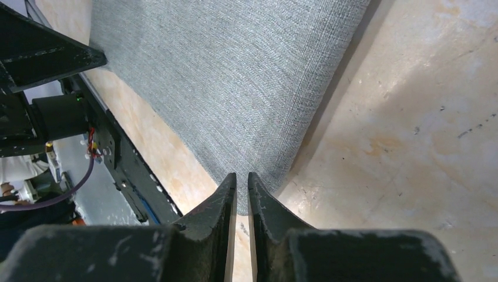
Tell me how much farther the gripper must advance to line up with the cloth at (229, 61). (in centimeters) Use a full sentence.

Counting only the direction the gripper points, the cloth at (229, 61) is ahead of the jaw tips by 5.8 cm.

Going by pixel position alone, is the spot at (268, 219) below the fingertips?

Yes.

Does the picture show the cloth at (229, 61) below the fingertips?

No.

